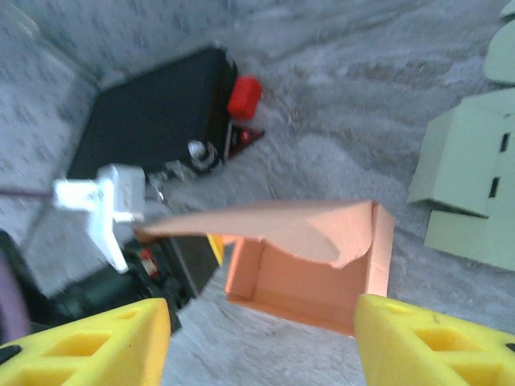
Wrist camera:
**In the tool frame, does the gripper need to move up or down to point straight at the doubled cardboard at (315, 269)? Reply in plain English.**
Move down.

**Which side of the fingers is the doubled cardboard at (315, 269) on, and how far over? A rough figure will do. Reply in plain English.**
Maybe 2 inches to the right.

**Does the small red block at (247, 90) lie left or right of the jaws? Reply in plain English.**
Left, no doubt.

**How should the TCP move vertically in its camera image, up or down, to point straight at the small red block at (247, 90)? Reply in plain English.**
Nudge it up.

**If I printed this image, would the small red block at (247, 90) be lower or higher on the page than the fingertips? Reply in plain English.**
The small red block at (247, 90) is higher in the image.

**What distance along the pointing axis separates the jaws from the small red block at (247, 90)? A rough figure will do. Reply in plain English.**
16 inches more.

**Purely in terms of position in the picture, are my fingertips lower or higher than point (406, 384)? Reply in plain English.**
In the picture, the fingertips appear higher than point (406, 384).

